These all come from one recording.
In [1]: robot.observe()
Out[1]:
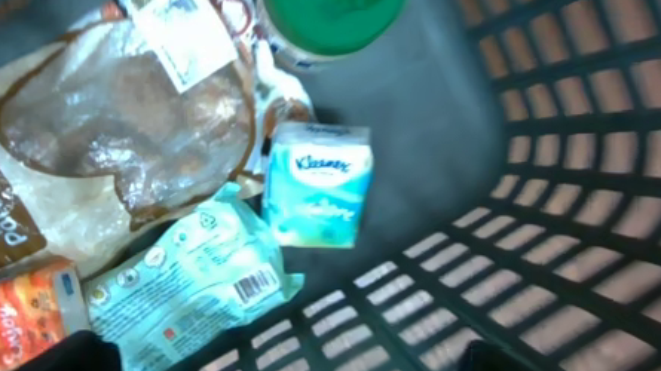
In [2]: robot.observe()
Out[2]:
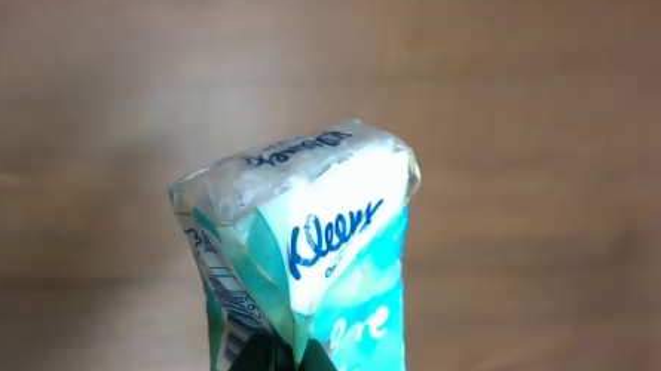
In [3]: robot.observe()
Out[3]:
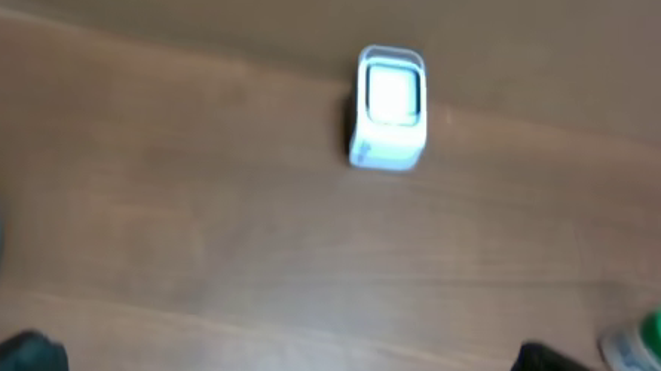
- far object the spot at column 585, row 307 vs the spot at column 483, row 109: The spot at column 483, row 109
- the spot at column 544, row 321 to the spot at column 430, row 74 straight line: 36 cm
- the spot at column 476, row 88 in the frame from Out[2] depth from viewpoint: 43 cm
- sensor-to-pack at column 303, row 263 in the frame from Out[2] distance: 9 cm
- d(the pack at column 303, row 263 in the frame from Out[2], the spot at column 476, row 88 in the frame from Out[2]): 37 cm
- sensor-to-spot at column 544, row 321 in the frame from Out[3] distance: 58 cm
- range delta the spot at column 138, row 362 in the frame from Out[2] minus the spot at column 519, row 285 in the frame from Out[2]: -13 cm
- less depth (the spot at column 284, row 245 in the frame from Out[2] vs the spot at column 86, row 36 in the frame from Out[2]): The spot at column 284, row 245 in the frame from Out[2]
